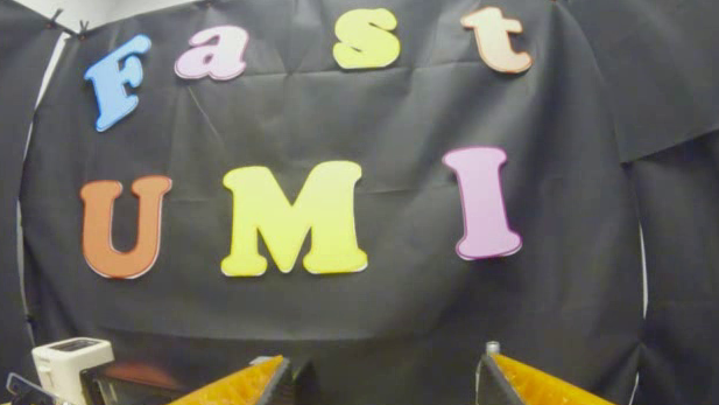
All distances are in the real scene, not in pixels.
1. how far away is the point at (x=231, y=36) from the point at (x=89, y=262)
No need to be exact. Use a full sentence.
The straight-line distance between the point at (x=89, y=262) and the point at (x=231, y=36) is 85cm.
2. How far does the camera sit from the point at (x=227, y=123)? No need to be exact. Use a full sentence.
The picture puts the point at (x=227, y=123) at a depth of 93cm.
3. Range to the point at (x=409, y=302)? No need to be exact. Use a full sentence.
Looking through the camera, the point at (x=409, y=302) is about 79cm away.
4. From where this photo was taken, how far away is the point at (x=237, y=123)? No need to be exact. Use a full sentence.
From the lens, the point at (x=237, y=123) is about 92cm away.
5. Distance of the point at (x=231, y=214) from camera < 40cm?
no
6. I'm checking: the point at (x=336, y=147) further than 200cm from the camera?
no
